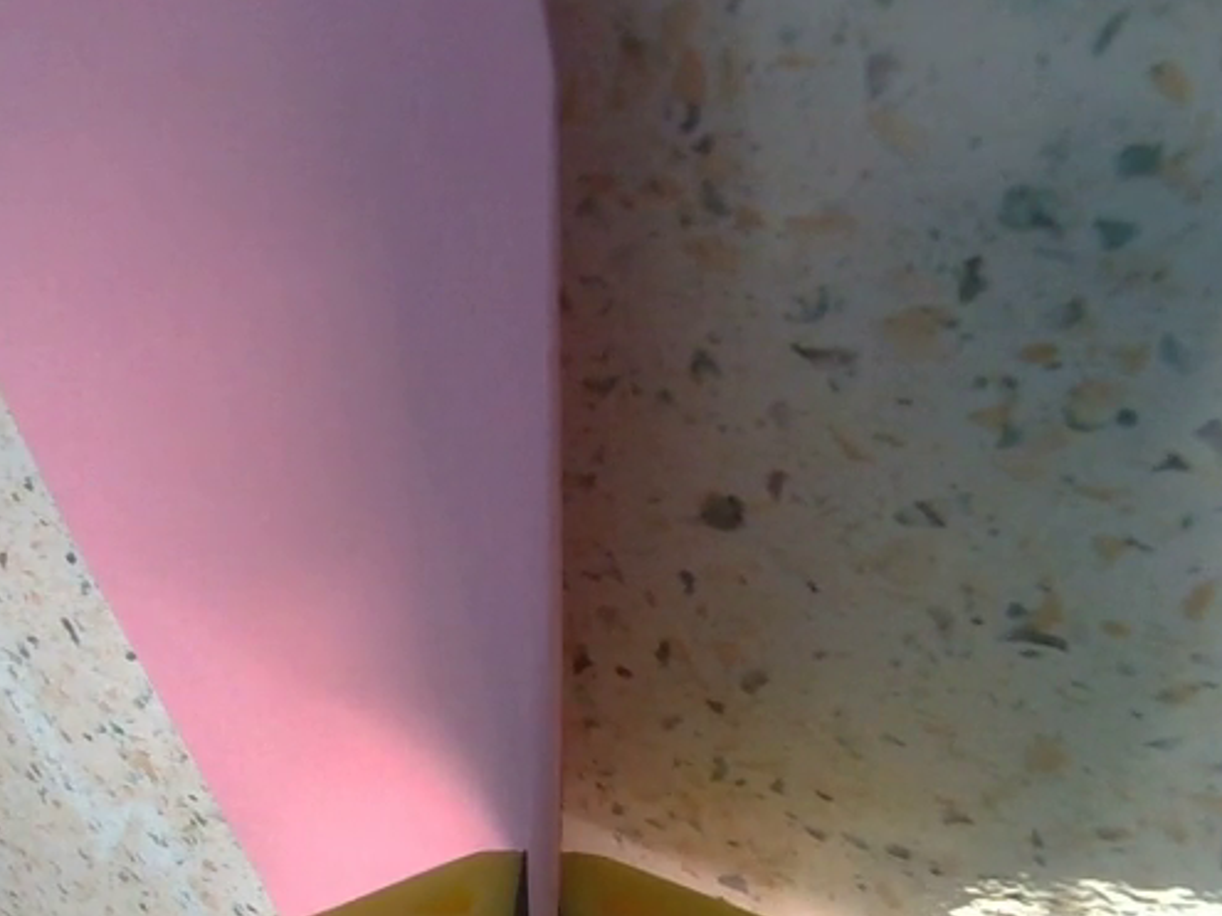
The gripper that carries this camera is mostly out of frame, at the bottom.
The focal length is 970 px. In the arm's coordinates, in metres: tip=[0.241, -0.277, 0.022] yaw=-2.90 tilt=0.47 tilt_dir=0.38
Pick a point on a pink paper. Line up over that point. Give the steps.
Pink paper: at (277, 398)
Spot straight below the gripper: (587, 816)
Offset right in the picture ≈ -0.035 m
Offset up in the picture ≈ 0.041 m
Picture right, in the arm's axes = (cos(yaw), sin(yaw)) = (cos(-2.90), sin(-2.90)) = (-0.971, -0.239)
Picture up, in the arm's axes = (-sin(yaw), cos(yaw)) = (0.239, -0.971)
Move = offset right × picture right + offset up × picture up = -0.035 × (-0.971, -0.239) + 0.041 × (0.239, -0.971) = (0.044, -0.031) m
Target = tip + move = (0.241, -0.277) + (0.044, -0.031) = (0.285, -0.308) m
Distance to move = √(0.044² + (-0.031)²) = 0.054 m
Already lined up (within 0.02 m)? 0.054 ≥ 0.02, so no
